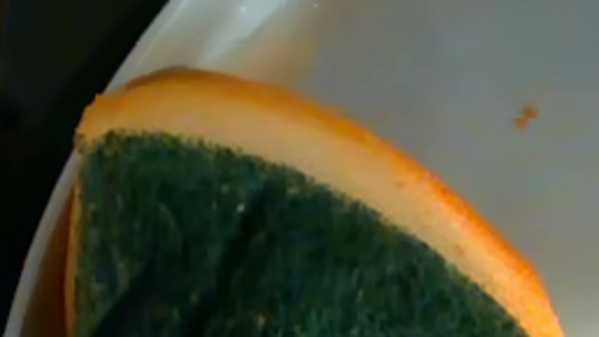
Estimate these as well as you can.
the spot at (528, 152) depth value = 11.3 cm
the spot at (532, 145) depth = 11.3 cm
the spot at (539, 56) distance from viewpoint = 11.3 cm
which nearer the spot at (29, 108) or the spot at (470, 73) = The spot at (29, 108)
